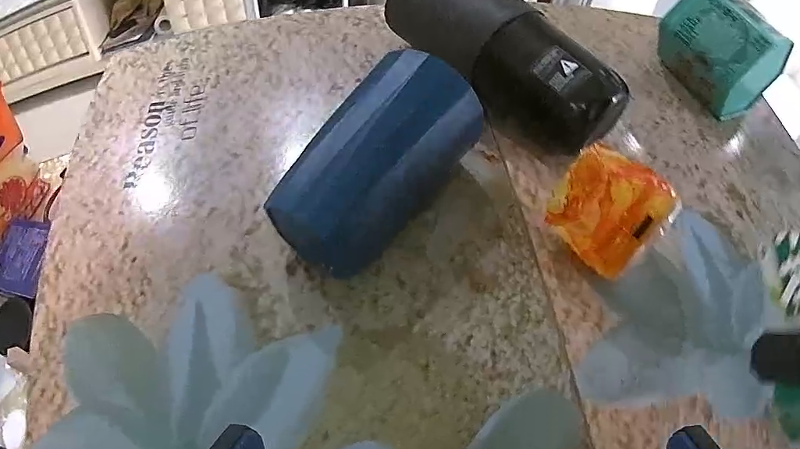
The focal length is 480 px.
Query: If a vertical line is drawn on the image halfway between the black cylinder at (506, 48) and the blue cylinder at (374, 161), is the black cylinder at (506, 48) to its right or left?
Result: right
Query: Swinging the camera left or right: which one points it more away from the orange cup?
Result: left
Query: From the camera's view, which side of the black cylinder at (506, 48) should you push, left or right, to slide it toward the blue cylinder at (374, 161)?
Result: right
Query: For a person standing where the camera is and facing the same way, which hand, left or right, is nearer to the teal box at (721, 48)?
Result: right
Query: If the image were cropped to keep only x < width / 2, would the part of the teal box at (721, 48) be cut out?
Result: yes
